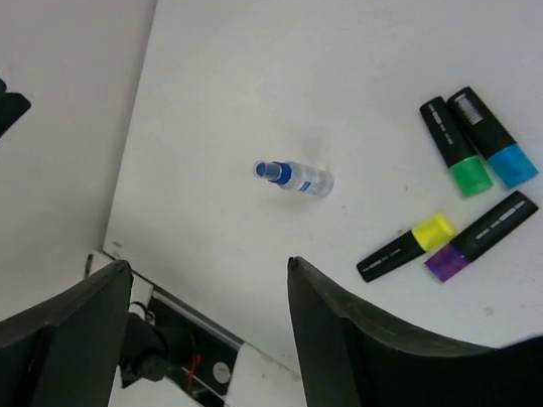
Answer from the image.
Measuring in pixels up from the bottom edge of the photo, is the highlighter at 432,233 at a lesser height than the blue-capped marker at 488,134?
yes
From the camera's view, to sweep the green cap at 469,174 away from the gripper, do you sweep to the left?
no
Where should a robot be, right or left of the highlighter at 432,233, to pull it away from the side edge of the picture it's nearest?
left
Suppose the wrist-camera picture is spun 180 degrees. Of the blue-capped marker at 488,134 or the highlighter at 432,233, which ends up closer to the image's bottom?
the blue-capped marker
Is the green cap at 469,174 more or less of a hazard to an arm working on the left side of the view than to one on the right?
less
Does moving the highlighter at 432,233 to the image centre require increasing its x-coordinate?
no
